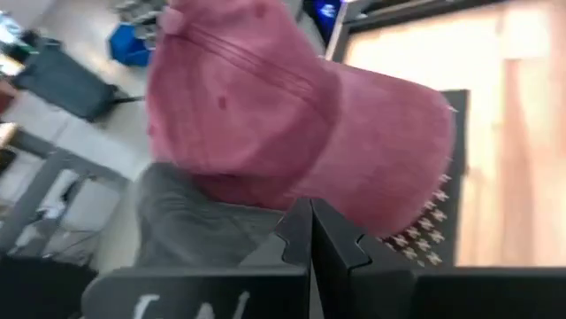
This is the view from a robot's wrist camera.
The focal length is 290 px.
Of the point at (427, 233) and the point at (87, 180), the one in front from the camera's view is the point at (427, 233).
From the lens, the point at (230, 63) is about 0.6 feet away.
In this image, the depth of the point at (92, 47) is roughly 11.9 feet.
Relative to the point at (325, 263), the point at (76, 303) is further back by 5.8 feet.
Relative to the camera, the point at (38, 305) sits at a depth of 5.5 feet.
